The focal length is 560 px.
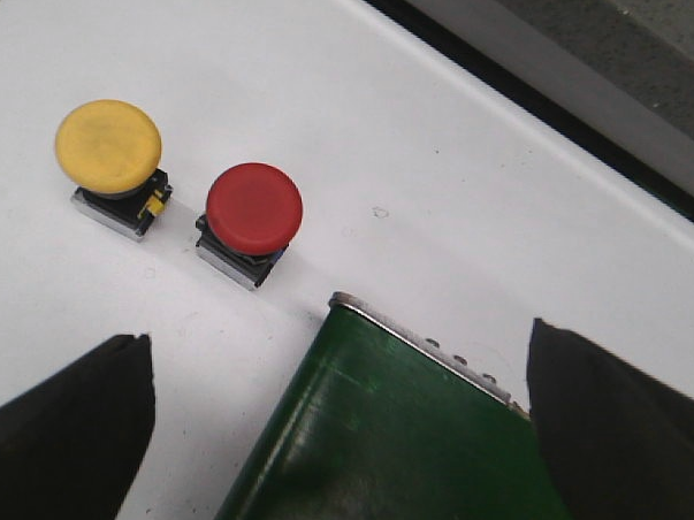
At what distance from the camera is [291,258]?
299mm

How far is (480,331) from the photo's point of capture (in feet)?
1.029

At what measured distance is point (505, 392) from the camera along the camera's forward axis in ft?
0.777

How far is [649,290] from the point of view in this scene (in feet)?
1.159

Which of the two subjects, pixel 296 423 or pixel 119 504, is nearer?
pixel 119 504

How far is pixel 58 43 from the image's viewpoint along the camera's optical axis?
0.297 metres

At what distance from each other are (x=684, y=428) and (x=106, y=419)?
7.9 centimetres

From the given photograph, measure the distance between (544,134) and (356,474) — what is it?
252mm

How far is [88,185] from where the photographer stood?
216 mm

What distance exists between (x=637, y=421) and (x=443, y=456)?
157 mm

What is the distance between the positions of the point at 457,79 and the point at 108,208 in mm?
226

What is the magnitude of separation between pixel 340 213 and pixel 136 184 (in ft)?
0.394

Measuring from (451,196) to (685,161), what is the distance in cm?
14.2

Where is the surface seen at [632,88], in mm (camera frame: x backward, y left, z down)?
(-308, -155, -94)

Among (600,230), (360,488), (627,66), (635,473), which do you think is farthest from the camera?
(600,230)

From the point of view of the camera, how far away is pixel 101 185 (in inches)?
8.52

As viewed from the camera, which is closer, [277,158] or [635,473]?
[635,473]

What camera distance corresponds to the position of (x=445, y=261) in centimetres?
32.0

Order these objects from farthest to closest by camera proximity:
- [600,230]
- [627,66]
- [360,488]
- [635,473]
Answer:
[600,230]
[627,66]
[360,488]
[635,473]

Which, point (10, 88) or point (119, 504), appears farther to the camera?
point (10, 88)

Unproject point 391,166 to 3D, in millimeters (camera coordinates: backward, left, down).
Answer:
(-328, -26, -55)

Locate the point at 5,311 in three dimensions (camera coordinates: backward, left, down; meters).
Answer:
(-0.259, 0.156, 0.023)

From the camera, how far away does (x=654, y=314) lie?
1.147ft
